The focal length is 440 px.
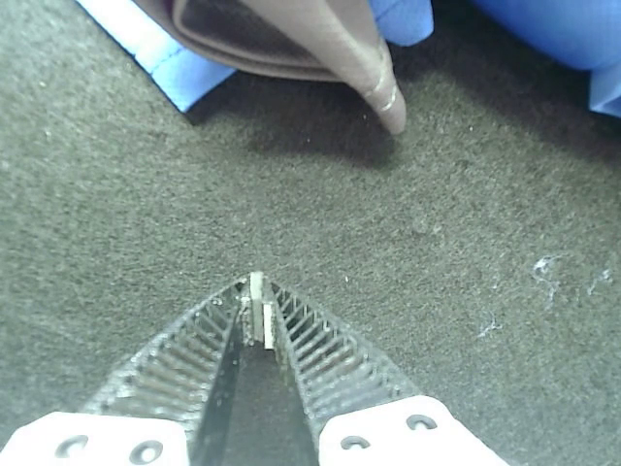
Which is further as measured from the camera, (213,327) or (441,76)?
(441,76)

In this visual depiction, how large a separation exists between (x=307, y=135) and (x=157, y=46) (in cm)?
5.8

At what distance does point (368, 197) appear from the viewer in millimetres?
161

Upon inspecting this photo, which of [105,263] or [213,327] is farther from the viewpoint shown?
[105,263]

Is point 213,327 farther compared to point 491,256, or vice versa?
point 491,256

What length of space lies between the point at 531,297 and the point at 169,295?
133 mm

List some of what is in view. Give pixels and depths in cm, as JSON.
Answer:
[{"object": "grey-brown hem", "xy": [364, 68], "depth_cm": 12.9}, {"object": "blue hem", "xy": [160, 49], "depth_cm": 14.9}]

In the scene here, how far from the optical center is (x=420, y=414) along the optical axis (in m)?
0.078

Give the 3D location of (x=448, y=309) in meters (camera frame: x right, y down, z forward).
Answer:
(0.055, 0.031, 0.164)

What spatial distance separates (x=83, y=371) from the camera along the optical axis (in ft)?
0.500

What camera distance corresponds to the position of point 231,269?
0.155m

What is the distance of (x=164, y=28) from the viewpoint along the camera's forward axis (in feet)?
0.431

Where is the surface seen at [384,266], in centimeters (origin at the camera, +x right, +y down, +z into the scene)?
(3.1, 1.5, 16.2)

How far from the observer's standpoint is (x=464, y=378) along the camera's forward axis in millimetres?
164

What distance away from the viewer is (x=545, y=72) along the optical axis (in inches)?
6.57

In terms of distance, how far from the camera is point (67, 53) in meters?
0.150

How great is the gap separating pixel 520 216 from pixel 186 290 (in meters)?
0.126
